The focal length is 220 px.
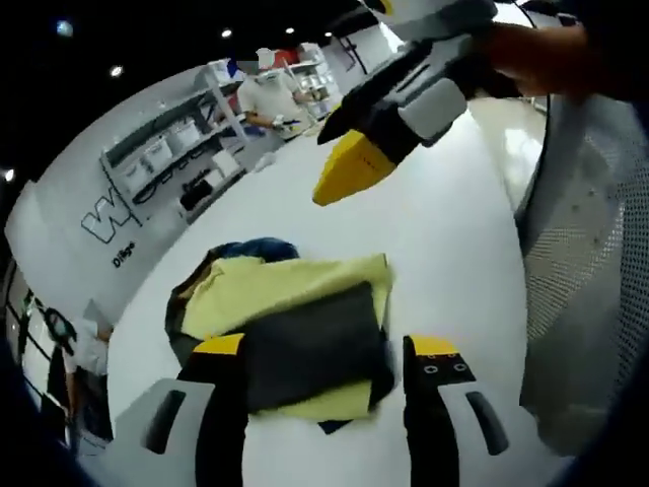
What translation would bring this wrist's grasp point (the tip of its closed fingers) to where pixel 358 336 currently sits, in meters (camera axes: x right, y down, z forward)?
(0.032, 0.043, 0.076)

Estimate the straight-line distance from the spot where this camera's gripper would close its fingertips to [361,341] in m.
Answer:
0.092

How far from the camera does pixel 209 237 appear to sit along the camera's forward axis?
1.469ft

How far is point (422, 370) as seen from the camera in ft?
0.236

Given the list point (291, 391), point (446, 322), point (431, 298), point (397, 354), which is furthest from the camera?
point (431, 298)

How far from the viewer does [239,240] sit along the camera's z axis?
0.433 m

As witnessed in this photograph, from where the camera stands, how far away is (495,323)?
194 millimetres

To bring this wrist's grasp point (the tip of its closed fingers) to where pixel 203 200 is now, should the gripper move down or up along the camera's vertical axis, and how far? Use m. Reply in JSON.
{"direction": "up", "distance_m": 0.234}

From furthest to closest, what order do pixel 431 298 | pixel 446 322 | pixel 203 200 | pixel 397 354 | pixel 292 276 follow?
pixel 203 200
pixel 292 276
pixel 431 298
pixel 446 322
pixel 397 354

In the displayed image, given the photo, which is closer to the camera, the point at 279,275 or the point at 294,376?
the point at 294,376

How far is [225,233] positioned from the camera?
1.521 ft

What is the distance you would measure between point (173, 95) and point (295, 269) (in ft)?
4.780

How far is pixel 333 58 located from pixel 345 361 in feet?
11.569

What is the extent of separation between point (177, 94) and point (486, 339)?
1711 mm

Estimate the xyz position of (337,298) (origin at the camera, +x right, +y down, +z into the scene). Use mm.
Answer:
(10, 67, 254)

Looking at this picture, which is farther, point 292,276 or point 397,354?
point 292,276

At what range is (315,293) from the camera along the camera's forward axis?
0.865 feet

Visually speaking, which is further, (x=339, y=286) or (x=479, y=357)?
(x=339, y=286)

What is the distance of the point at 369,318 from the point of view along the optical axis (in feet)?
0.717

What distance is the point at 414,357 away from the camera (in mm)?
85

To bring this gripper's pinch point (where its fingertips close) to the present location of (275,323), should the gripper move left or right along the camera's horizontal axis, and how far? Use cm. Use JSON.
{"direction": "left", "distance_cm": 5.9}

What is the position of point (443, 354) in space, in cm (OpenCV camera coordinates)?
(5.4, 5.3, 8.1)

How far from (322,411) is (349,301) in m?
0.132

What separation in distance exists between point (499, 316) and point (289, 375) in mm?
258

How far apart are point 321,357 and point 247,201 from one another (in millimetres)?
642

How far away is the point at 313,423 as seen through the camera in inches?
5.23

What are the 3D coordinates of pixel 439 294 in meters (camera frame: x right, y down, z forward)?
(0.144, 0.067, 0.249)
